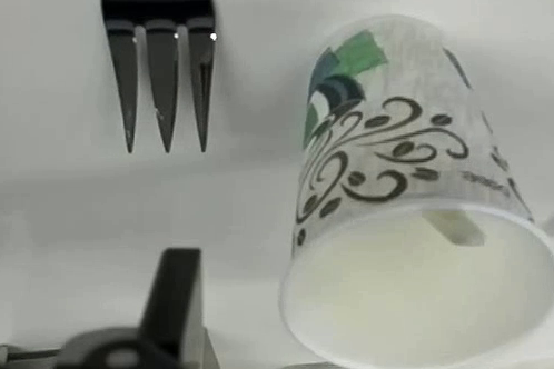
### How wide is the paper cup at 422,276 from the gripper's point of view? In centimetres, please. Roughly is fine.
7cm

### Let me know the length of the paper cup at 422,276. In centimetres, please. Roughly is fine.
12cm

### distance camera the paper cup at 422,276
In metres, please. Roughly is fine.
0.27m

